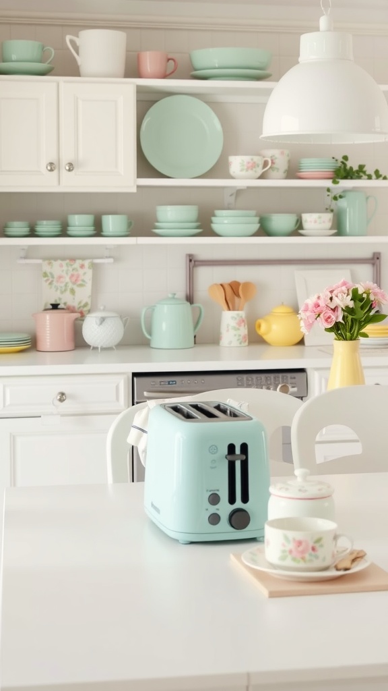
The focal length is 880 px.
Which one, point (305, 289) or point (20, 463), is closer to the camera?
point (20, 463)

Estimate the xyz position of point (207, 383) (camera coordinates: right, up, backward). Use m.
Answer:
(0.05, -0.14, -3.32)

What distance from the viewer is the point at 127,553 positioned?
1351mm

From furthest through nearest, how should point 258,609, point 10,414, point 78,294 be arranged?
point 78,294, point 10,414, point 258,609

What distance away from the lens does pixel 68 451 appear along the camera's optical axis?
3.26m

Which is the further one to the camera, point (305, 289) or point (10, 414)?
point (305, 289)

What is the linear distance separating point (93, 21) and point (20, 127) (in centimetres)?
63

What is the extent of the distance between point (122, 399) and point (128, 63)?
4.88ft

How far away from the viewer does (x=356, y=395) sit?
214 cm

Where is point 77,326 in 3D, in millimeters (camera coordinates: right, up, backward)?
(-506, 81, -3824)

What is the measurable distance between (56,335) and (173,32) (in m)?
1.40

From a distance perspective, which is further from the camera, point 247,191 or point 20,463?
point 247,191

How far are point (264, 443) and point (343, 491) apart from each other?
38cm

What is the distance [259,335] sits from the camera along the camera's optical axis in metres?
3.93

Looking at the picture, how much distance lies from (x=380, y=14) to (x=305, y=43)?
2.21 metres

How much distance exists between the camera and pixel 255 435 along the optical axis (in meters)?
1.41

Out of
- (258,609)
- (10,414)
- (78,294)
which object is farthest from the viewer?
(78,294)

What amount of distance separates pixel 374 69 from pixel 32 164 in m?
1.63

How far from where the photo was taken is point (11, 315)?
149 inches

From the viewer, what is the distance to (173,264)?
3.88 m

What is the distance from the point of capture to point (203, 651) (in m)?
0.98

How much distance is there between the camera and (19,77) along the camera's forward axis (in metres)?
3.39

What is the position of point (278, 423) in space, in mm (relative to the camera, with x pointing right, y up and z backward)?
(209, -193, -2174)
